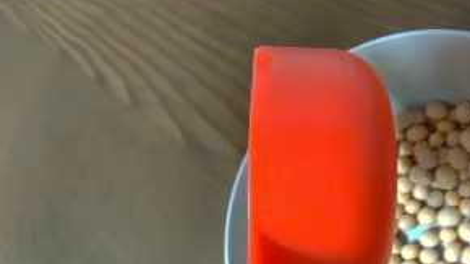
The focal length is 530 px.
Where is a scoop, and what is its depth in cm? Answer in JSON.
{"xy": [323, 143], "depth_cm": 10.0}
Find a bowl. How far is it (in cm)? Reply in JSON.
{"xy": [435, 63], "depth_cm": 16.5}
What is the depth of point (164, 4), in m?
0.393
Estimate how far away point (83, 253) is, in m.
0.389
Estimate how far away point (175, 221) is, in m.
0.333
